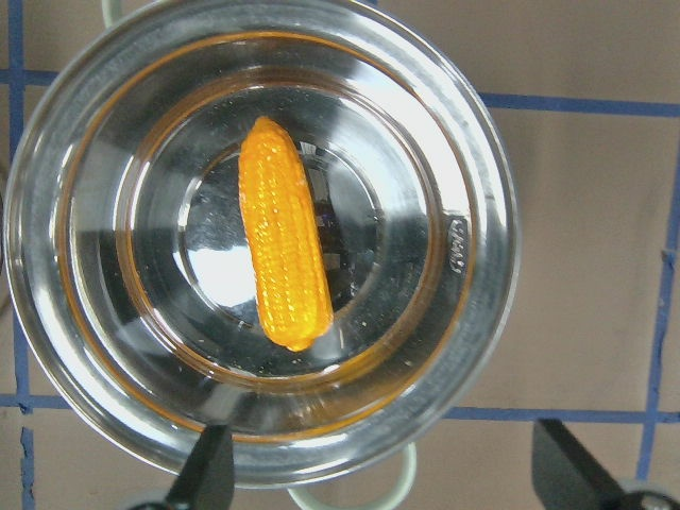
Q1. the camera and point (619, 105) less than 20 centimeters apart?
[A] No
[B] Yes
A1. A

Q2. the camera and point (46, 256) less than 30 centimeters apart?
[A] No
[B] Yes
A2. B

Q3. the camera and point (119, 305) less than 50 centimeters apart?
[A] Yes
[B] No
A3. A

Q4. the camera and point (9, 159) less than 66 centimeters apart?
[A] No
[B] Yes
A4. B

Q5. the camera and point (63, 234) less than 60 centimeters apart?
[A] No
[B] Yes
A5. B

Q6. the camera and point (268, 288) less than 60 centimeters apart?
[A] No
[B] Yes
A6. B

